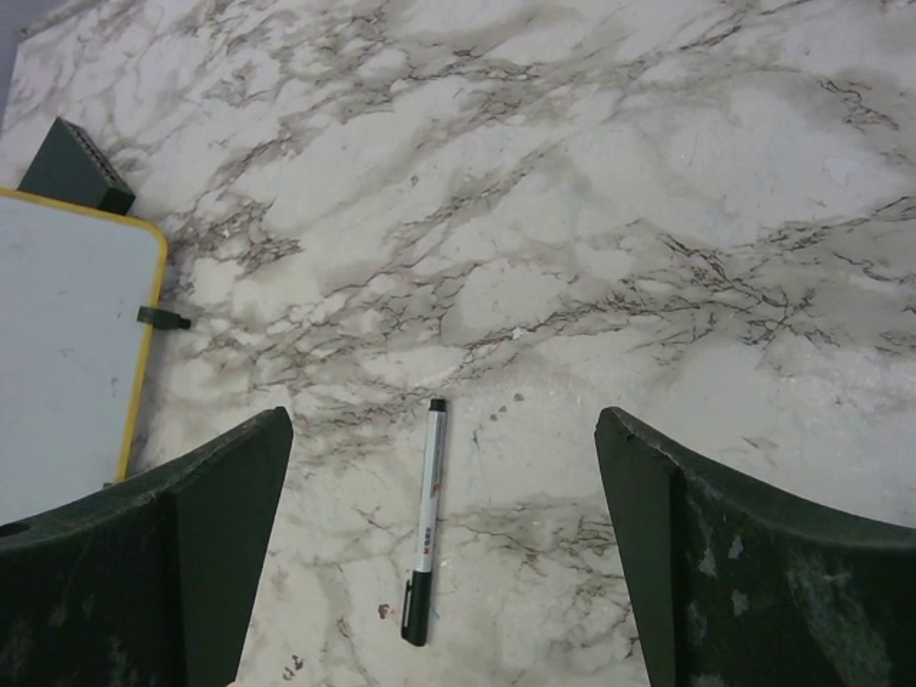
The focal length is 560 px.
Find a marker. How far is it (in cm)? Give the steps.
Position in the image: (415, 623)
Edge pixels: (413, 642), (437, 400)
Span in the image = √((437 − 413)² + (642 − 400)²) = 243 px
Physical span ≈ 13.8 cm
Distance from the camera = focal length × physical span ÷ span in the image = 560 × 13.8 ÷ 243 = 31.8 cm
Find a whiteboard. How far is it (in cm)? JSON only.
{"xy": [80, 268], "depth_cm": 42.7}
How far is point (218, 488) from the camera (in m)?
0.107
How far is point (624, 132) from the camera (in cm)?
31.4
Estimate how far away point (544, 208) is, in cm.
33.0
